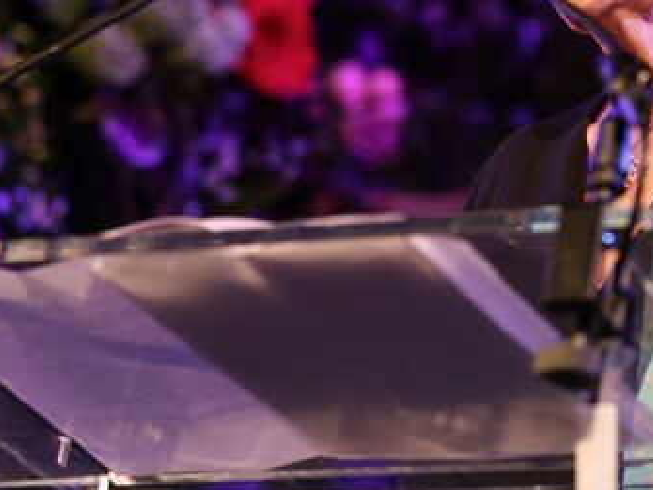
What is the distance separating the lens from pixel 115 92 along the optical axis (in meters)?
4.81

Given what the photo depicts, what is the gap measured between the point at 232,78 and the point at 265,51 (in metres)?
0.10

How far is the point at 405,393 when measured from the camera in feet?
7.15

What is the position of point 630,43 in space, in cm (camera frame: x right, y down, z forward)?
(24, -16, 337)

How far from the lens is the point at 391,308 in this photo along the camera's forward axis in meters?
2.06

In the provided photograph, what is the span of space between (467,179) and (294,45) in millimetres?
475

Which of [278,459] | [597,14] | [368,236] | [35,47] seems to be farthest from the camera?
[35,47]

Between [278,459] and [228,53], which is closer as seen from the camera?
[278,459]

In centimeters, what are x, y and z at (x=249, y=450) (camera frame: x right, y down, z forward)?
(-4, 12, 237)

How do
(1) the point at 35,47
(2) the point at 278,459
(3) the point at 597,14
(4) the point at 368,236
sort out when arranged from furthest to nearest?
1. (1) the point at 35,47
2. (3) the point at 597,14
3. (2) the point at 278,459
4. (4) the point at 368,236

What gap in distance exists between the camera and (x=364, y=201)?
16.8 ft

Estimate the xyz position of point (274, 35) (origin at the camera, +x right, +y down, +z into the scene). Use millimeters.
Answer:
(-60, -242, 4854)

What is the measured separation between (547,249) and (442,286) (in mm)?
75

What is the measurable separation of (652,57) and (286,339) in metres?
1.27

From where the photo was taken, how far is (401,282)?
2.02 metres

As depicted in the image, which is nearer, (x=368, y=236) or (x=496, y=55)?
(x=368, y=236)

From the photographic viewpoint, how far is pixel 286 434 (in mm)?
2324

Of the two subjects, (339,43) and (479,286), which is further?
(339,43)

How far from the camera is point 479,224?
1.96m

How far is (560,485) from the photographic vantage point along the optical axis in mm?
2213

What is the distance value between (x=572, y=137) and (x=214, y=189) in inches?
59.4

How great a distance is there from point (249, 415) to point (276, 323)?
0.19 meters

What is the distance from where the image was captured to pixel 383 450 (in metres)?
2.28
